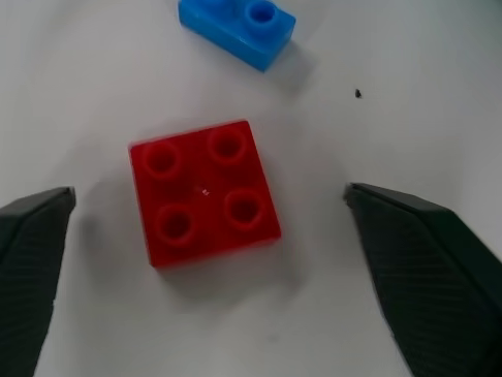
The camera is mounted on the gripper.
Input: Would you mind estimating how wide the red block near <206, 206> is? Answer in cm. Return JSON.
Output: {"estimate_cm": 3.2}
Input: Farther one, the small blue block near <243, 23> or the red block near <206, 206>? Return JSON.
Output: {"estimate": "small blue block"}
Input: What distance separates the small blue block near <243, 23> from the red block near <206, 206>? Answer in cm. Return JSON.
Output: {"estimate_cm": 6.2}
